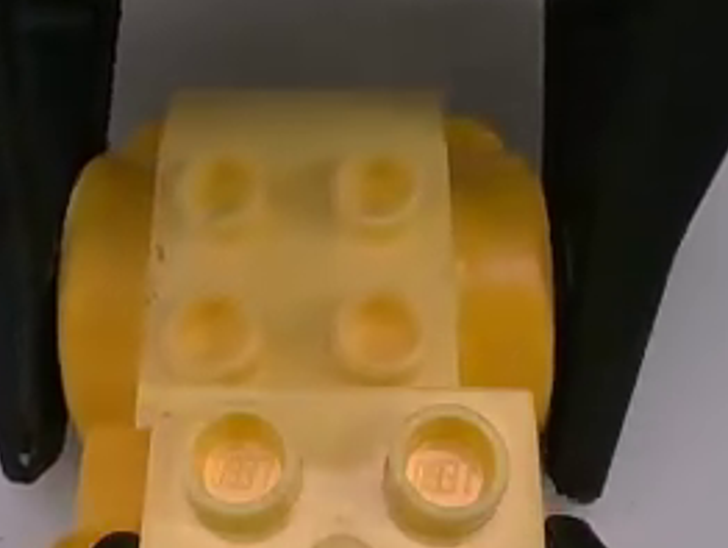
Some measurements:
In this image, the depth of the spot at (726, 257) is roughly 157 mm.
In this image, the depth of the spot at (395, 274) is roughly 110 mm.
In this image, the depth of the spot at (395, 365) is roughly 105 mm.
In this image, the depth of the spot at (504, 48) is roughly 173 mm.
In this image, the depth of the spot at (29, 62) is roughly 111 mm.
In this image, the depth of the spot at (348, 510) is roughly 87 mm.
